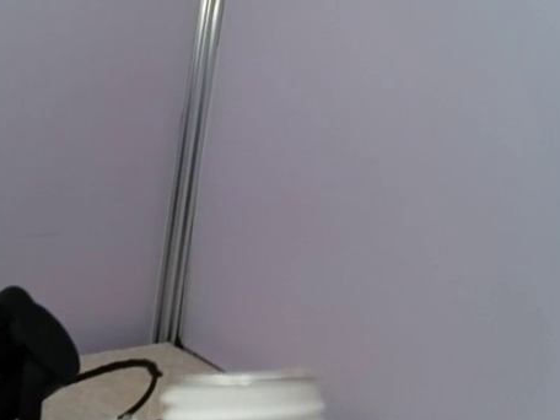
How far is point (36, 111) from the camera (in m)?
0.830

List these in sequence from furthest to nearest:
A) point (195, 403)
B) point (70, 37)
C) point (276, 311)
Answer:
point (276, 311) → point (70, 37) → point (195, 403)

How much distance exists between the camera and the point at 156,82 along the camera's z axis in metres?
0.978

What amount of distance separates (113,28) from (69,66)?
94 millimetres

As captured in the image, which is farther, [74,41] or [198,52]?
[198,52]

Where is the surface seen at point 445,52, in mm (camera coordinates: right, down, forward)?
(201, -190, 737)

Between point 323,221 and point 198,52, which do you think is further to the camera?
point 198,52

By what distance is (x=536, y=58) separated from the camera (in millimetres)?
660

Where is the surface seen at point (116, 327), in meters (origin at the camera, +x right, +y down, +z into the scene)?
(-0.272, 0.197, 1.015)

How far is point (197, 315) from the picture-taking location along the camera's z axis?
104.4 cm

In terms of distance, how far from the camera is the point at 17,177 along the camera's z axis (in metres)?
0.830

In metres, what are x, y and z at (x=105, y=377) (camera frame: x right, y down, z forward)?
(-0.244, 0.237, 0.846)

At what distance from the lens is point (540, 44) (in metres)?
0.656

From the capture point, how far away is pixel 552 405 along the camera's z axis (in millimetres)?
646

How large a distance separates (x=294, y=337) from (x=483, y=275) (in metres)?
0.306

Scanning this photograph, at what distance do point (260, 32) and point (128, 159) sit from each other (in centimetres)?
28.7

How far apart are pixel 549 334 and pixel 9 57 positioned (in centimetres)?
75.0

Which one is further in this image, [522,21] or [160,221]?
[160,221]

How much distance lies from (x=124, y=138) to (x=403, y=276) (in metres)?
0.476

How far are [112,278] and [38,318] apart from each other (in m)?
0.640

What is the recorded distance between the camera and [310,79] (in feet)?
2.887

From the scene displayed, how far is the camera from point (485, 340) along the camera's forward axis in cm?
70.1

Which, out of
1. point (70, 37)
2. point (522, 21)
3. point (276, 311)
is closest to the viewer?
point (522, 21)
